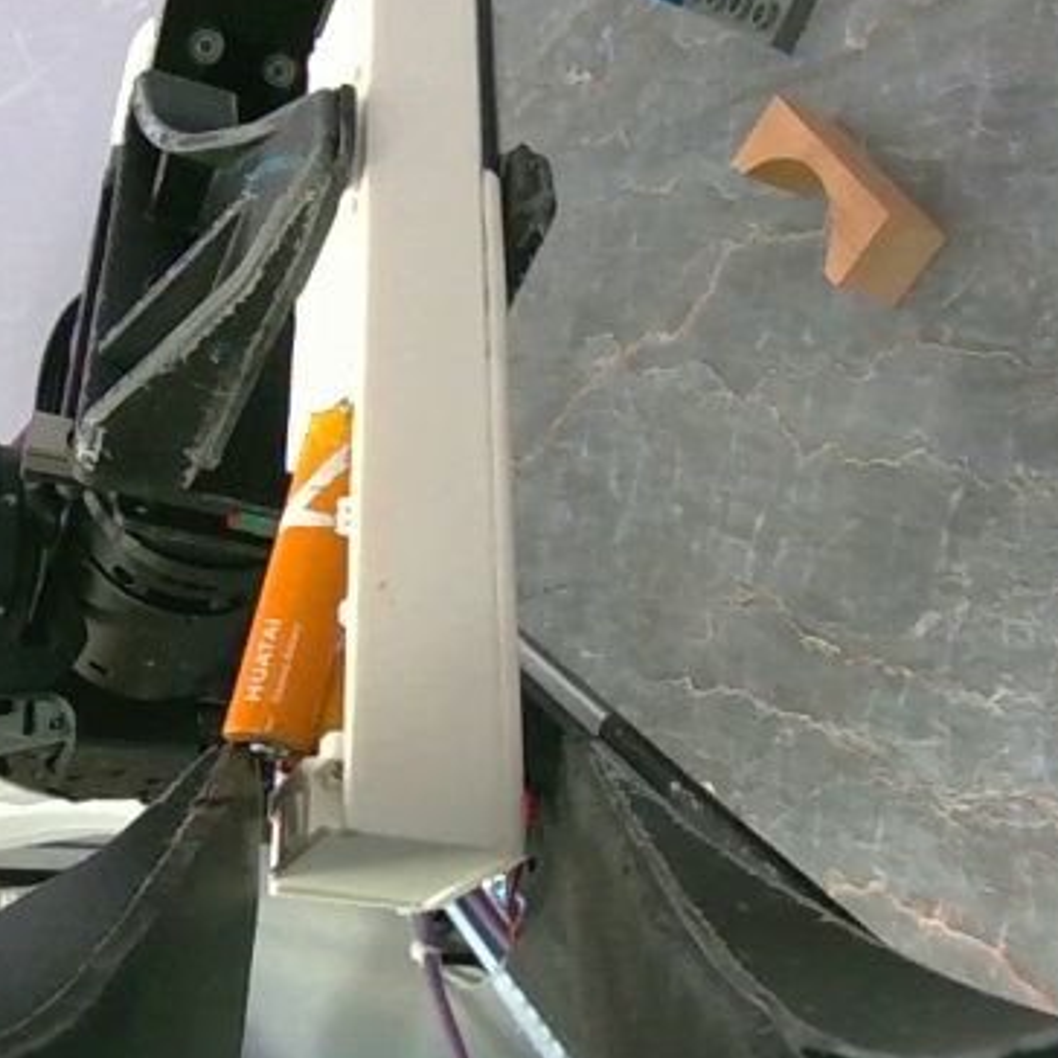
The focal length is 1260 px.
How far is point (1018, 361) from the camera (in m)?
0.337
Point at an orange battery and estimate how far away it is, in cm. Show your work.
Pixel: (295, 635)
Edge pixels: (272, 749), (351, 460)
Size in the image = √((351 - 272)² + (749 - 460)²) = 300 px
Real size ≈ 3.7 cm
Distance = focal length × real size / size in the image = 1260 × 3.7 / 300 = 15.5 cm
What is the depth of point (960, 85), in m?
0.364
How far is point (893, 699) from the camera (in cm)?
35.9
